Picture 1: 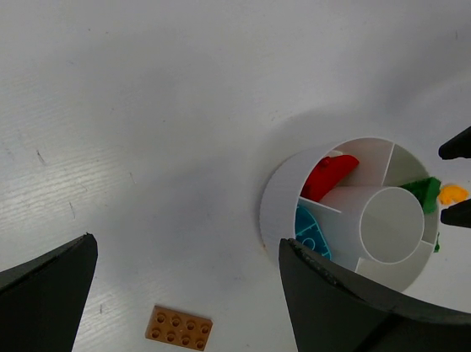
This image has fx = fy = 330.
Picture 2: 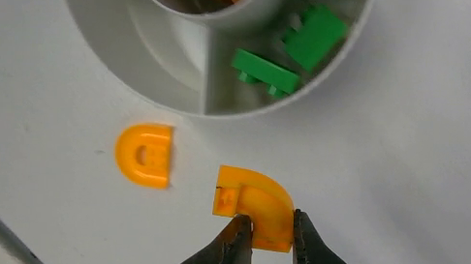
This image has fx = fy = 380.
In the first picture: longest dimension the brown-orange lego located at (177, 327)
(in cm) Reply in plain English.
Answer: In the real world, the longest dimension of the brown-orange lego located at (177, 327) is about 6.4 cm.
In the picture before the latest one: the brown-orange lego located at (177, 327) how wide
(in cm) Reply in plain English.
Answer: The width across the brown-orange lego located at (177, 327) works out to 3.4 cm.
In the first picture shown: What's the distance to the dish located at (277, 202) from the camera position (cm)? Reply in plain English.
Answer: The dish located at (277, 202) lies at roughly 29.9 cm from the camera.
